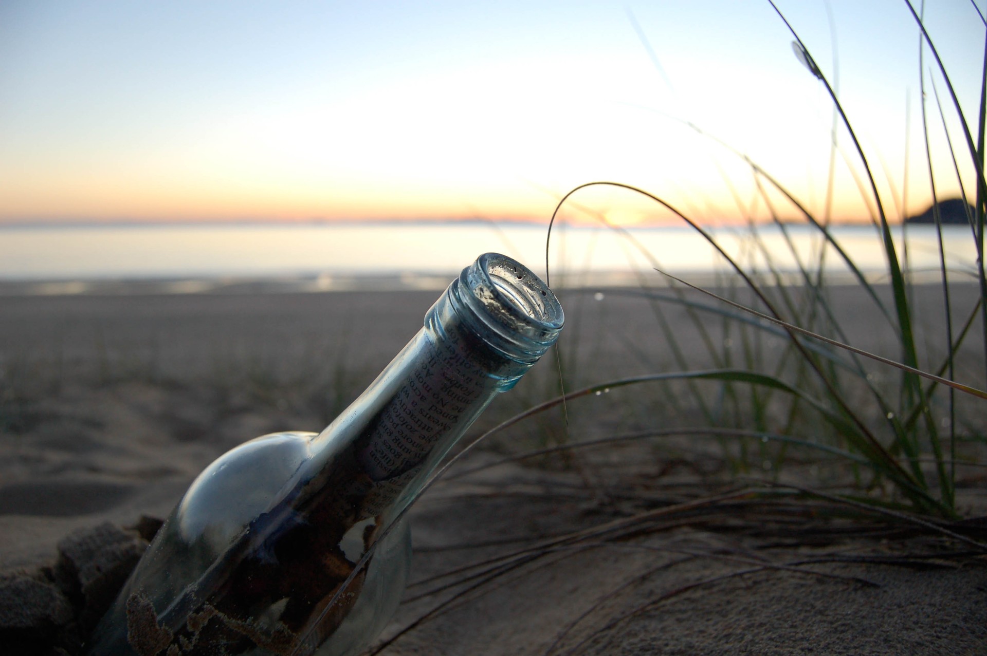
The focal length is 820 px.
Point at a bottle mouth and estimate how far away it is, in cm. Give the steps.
Position in the image: (513, 302)
Edges: (472, 264), (555, 340)
Apparent size = √((555 - 472)² + (340 - 264)²) = 113 px
True size ≈ 2.7 cm
Depth = focal length · true size / apparent size = 820 · 2.7 / 113 = 19.6 cm
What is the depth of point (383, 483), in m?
0.23
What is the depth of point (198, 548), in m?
0.23
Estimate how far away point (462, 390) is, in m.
0.21
